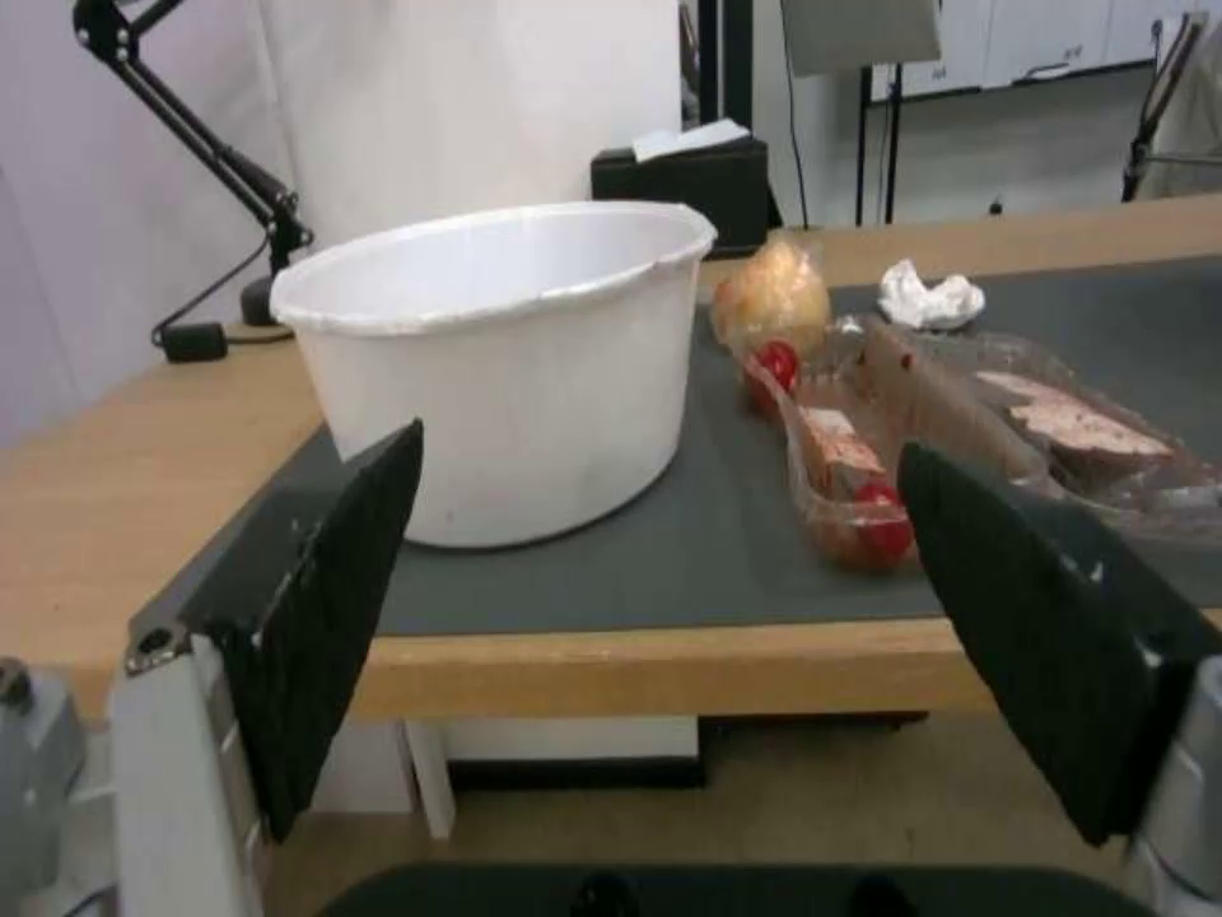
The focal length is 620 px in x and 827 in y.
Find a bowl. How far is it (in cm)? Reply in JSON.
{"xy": [511, 368], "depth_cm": 25.5}
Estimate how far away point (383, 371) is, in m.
0.26
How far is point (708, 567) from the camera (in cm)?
28.8
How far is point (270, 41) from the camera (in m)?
0.79
